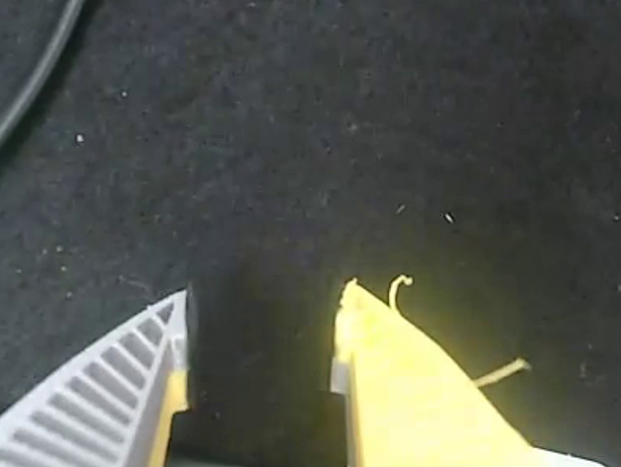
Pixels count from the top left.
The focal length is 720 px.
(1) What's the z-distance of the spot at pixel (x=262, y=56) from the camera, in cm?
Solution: About 13.4 cm.
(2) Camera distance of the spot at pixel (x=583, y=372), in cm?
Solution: About 15.3 cm.
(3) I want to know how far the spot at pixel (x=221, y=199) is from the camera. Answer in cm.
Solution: About 13.4 cm.
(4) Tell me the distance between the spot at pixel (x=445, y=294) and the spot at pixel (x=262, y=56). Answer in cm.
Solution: About 5.9 cm.
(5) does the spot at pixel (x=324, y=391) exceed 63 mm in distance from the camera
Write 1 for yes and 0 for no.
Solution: 1
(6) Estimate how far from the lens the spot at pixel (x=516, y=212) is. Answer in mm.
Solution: About 148 mm.
